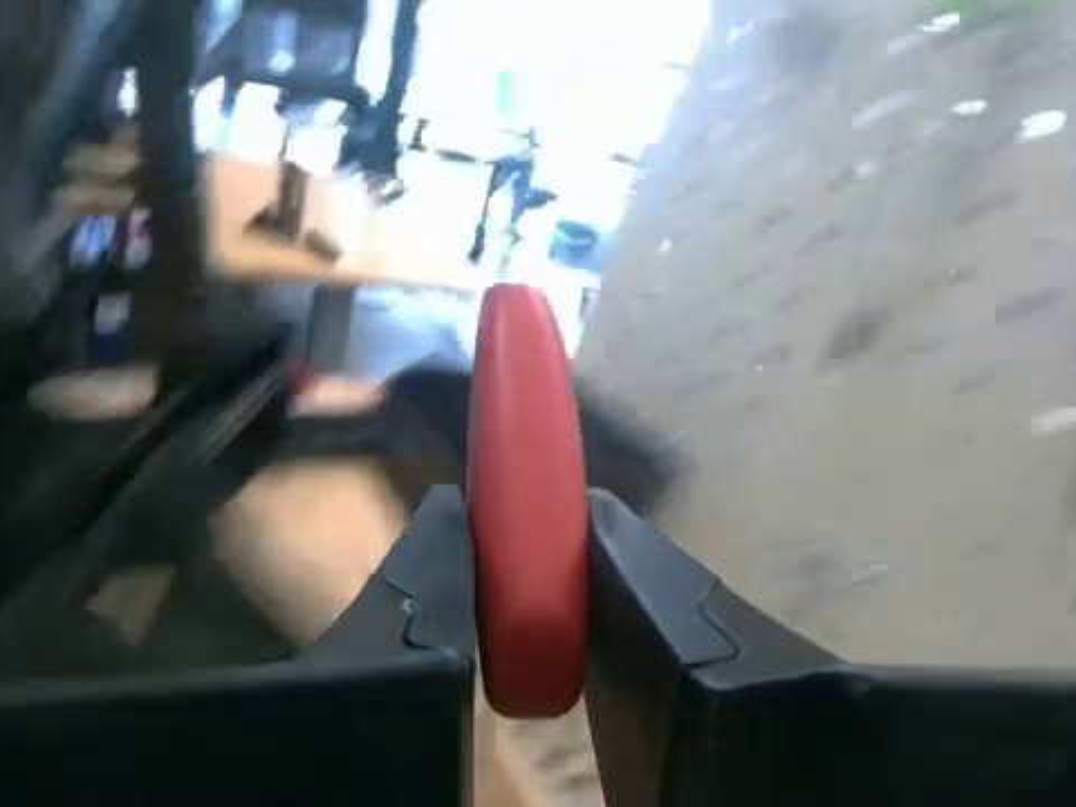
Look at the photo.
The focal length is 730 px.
**More than 3 centimeters wide: is that true of the red tool handle? Return JSON.**
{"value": false}

**Could you estimate how far the red tool handle is from the camera in centimeters? Return JSON.**
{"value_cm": 10}

